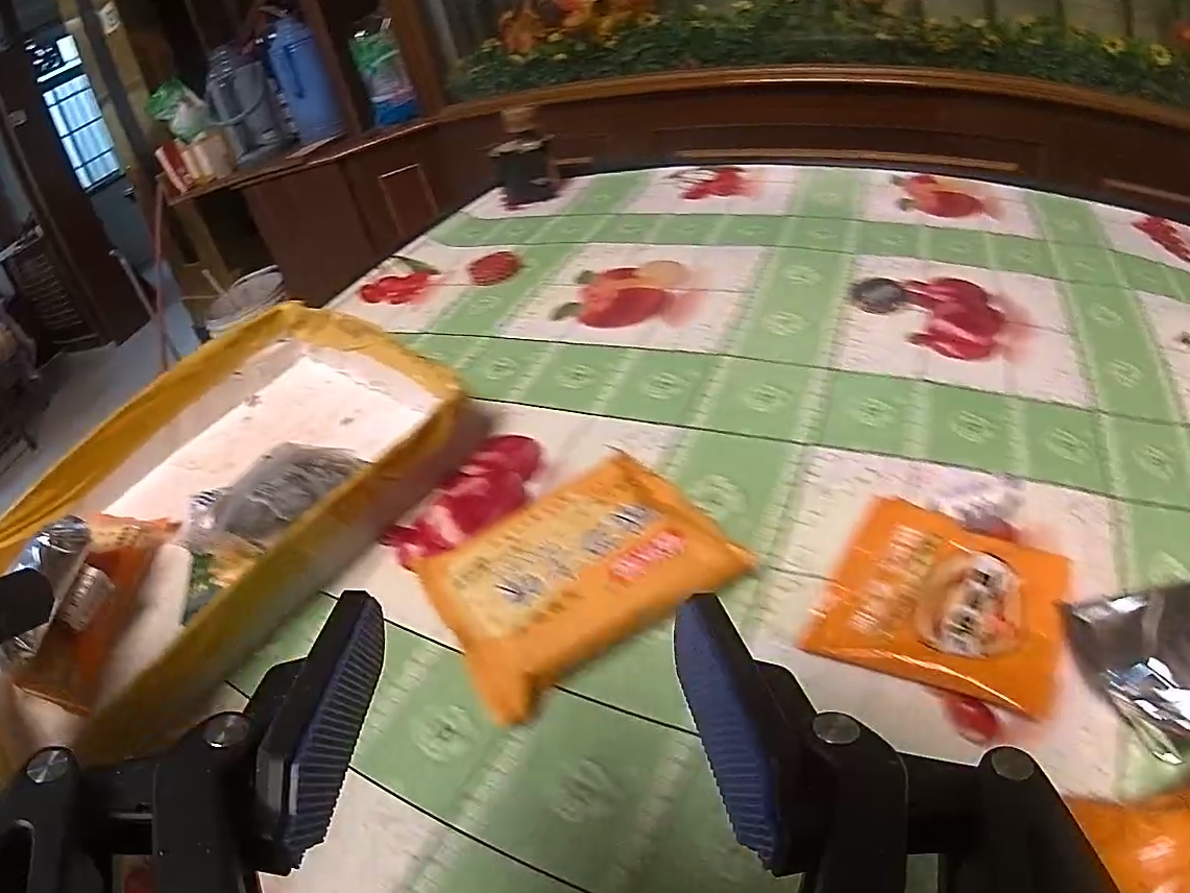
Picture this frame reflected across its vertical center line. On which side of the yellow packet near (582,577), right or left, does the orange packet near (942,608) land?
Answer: left
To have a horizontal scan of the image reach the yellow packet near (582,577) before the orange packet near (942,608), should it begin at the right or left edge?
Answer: left
